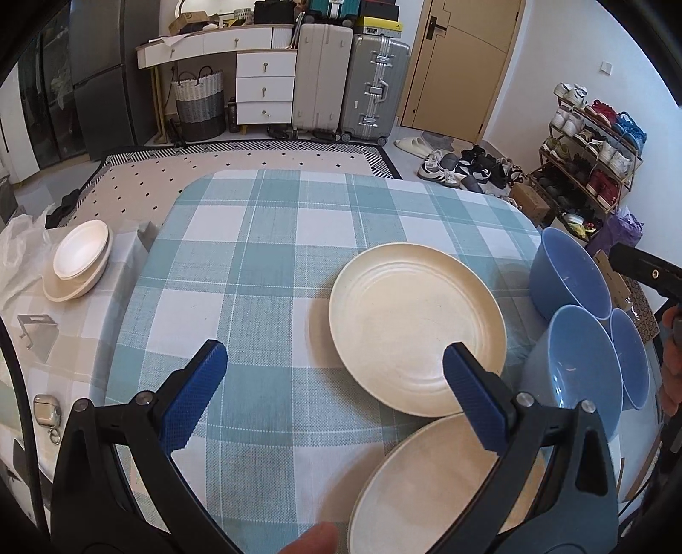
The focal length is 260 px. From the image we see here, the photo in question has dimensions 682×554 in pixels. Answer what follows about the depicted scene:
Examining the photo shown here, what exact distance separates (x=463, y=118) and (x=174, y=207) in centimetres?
302.4

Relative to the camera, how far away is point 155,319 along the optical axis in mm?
270

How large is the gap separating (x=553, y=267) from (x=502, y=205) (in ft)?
1.17

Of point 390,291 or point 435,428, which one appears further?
point 390,291

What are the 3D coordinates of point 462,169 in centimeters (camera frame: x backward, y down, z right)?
(-183.7, -79.5, 103.9)

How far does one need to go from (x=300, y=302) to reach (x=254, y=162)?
1547mm

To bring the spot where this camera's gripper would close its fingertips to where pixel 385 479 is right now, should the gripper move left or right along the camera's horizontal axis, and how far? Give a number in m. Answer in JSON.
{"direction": "right", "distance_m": 0.048}

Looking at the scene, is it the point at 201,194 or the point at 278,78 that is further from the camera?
the point at 278,78

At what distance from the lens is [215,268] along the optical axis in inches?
13.14

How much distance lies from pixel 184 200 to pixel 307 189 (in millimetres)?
236

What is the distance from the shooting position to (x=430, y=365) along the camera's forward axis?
28.2 centimetres

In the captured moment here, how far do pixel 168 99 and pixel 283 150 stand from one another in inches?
52.48

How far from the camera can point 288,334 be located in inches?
11.48

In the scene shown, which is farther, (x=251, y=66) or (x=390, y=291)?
(x=251, y=66)

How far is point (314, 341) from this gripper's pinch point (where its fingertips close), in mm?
170

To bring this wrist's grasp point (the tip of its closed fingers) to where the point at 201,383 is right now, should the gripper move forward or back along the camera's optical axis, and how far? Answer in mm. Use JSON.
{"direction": "back", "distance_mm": 44}

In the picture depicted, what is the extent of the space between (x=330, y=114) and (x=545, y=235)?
183.1cm

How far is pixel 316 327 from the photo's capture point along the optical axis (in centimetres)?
30.3

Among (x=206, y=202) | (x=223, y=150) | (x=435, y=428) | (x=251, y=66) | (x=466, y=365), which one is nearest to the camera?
(x=466, y=365)

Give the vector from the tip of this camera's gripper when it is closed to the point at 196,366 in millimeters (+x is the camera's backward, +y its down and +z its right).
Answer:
(44, 3, -53)

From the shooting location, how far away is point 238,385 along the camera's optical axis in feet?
0.80

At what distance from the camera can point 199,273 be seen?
1.064 feet

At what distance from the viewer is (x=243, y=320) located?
294 mm

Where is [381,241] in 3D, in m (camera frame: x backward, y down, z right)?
(-0.414, -0.041, 0.076)

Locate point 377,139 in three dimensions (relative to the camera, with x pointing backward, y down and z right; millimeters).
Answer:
(-1947, -1046, 348)

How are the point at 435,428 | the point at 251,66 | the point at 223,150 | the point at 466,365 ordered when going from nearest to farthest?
the point at 466,365, the point at 435,428, the point at 251,66, the point at 223,150

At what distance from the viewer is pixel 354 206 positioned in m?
0.46
